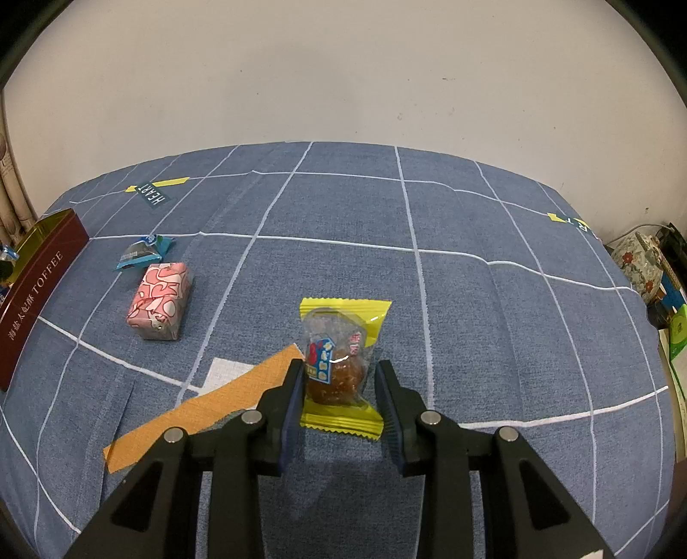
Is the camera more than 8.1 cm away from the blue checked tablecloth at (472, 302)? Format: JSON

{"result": true}

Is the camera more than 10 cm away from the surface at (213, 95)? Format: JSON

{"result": true}

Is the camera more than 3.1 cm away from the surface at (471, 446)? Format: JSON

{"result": true}

